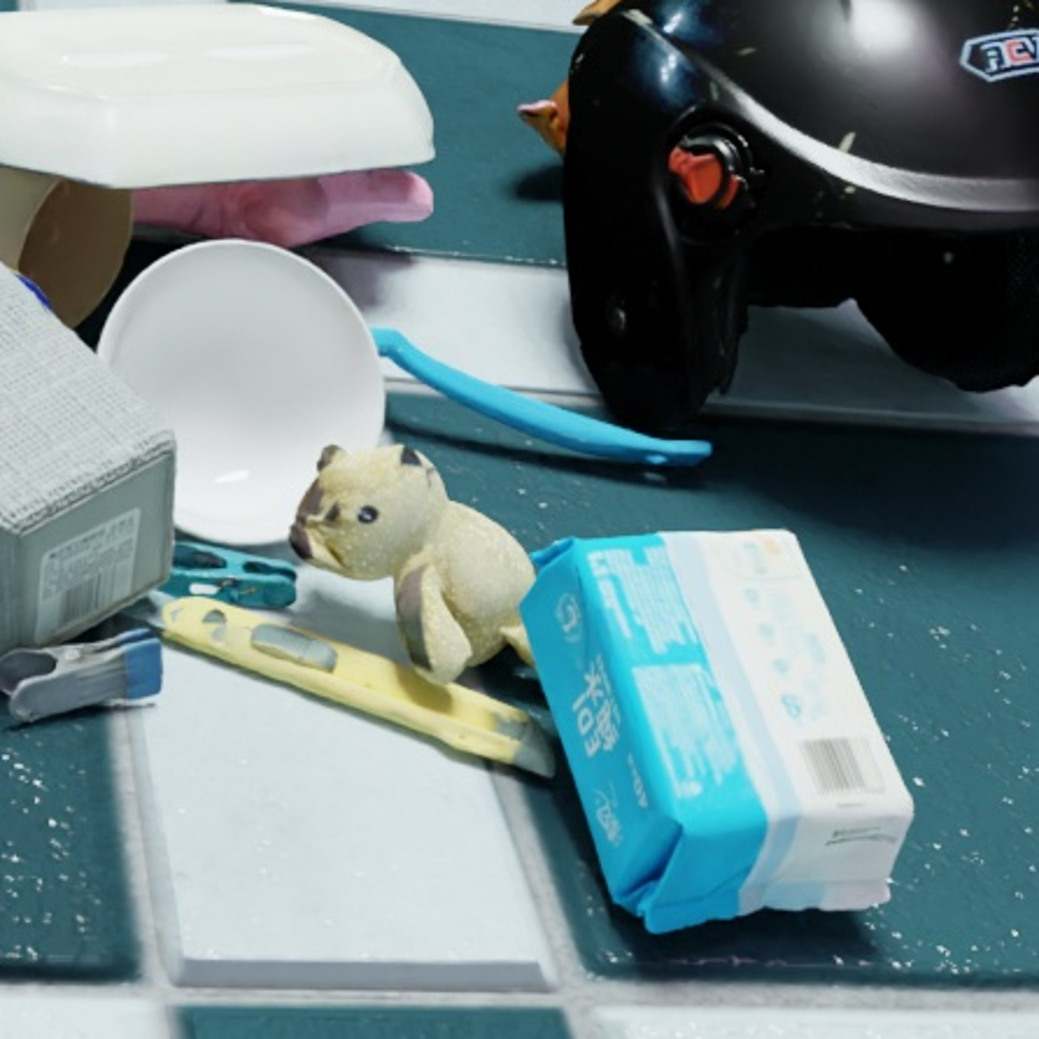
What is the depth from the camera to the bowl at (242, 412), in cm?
84.7
